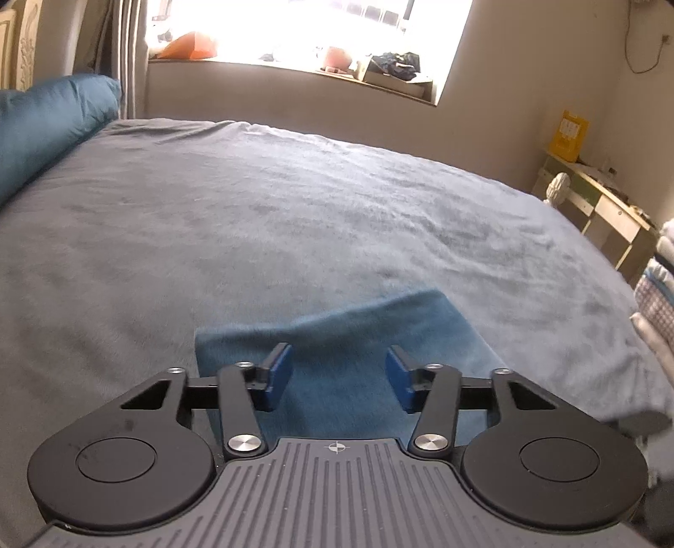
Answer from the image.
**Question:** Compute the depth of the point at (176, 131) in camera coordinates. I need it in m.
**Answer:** I'd estimate 0.597 metres.

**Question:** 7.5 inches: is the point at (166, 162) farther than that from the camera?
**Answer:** Yes.

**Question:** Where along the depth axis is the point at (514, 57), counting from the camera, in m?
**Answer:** Roughly 1.156 metres.

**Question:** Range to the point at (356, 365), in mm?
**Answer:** Looks like 197 millimetres.

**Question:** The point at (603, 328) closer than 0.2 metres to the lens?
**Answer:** No.

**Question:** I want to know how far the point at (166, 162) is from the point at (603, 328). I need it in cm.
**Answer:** Looks like 81.6 centimetres.

